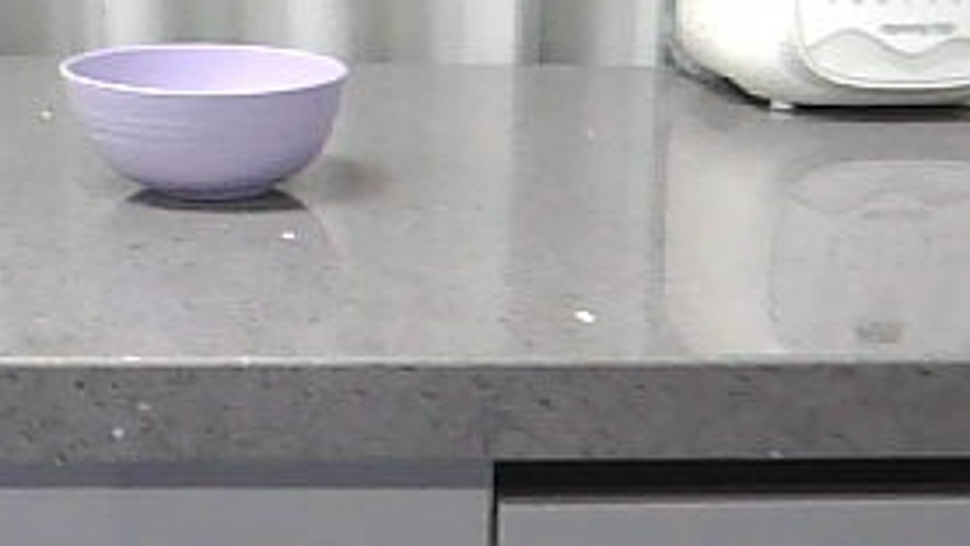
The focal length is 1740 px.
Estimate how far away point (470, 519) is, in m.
0.655
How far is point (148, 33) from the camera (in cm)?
120.3
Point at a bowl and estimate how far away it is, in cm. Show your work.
Pixel: (201, 120)
Edges: (78, 120), (330, 120)
Apparent span = 330 - 78 = 252 px
True span: about 11.5 cm
Depth = focal length * true span / apparent span = 1740 * 11.5 / 252 = 79.4 cm
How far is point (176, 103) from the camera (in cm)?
76.6
